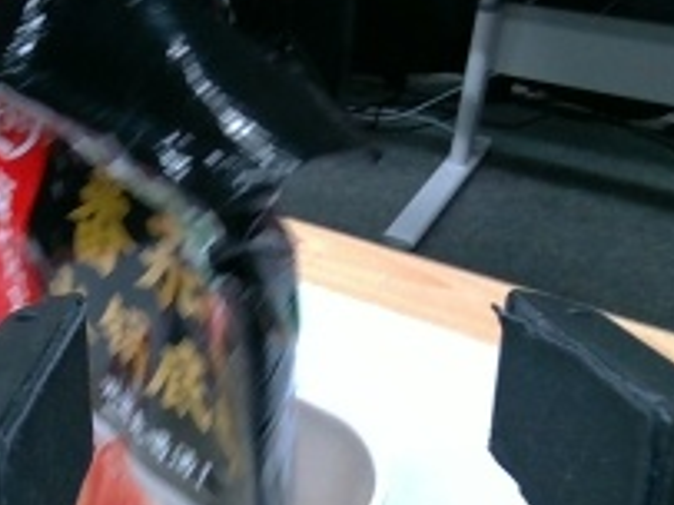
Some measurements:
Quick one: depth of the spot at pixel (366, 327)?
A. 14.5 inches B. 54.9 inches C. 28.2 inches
A.

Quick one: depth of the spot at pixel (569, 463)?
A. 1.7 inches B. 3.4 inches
B.

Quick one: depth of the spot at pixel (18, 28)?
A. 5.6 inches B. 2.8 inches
A.

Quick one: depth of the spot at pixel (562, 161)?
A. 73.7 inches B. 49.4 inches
A.

